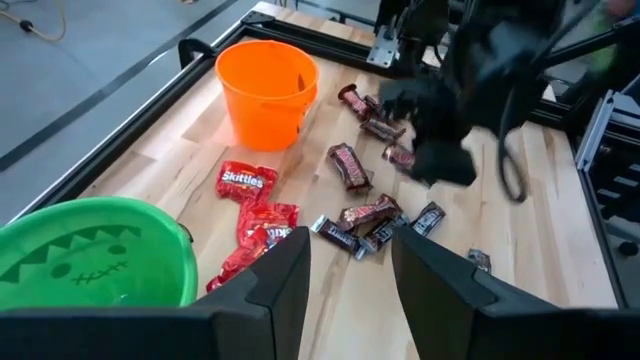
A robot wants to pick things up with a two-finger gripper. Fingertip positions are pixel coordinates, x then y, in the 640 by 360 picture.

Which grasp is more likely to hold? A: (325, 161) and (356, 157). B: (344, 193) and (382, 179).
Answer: A

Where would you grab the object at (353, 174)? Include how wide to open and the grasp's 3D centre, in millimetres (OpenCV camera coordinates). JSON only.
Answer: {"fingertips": [[325, 167], [361, 161]], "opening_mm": 61, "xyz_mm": [33, -30, 513]}

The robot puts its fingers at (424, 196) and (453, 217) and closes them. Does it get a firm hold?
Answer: No

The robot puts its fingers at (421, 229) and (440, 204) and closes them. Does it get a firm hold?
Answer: No

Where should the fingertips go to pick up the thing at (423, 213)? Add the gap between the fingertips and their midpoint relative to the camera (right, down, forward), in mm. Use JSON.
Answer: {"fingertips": [[413, 209], [443, 231]], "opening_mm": 51, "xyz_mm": [153, 54, 470]}

